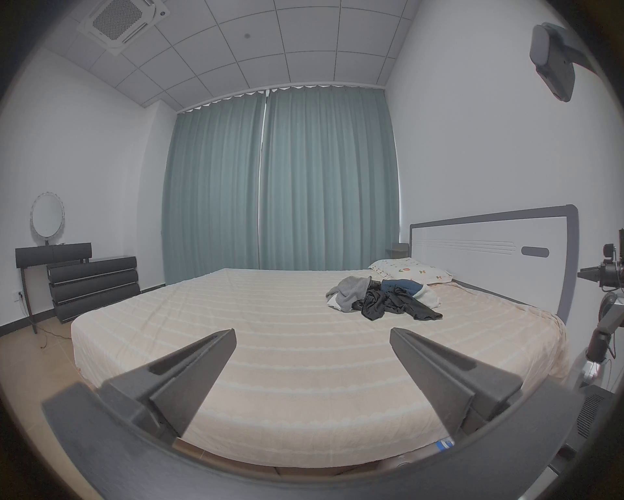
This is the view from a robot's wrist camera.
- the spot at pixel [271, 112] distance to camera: 1.84 m
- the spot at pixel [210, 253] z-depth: 1.99 m
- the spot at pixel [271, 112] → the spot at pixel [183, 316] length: 2.48 m
